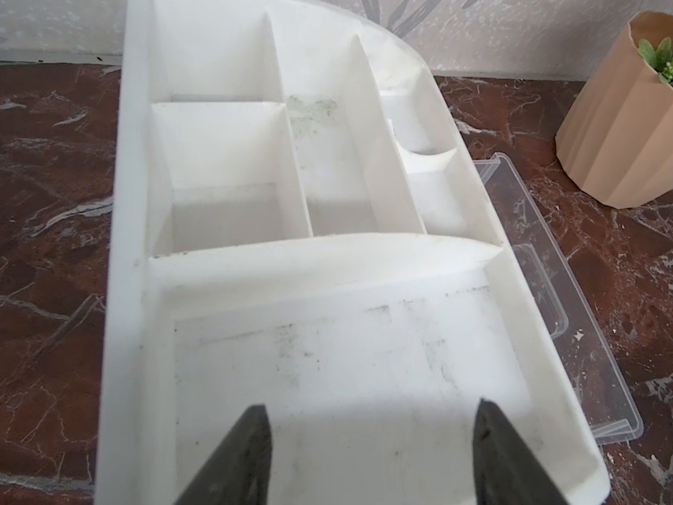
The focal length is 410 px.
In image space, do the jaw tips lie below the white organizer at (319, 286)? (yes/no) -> Yes.
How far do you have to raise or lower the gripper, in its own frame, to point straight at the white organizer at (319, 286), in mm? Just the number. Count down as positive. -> 30
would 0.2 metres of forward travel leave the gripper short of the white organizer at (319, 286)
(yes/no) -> No.
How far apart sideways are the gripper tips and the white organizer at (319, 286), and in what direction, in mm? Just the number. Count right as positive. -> -23
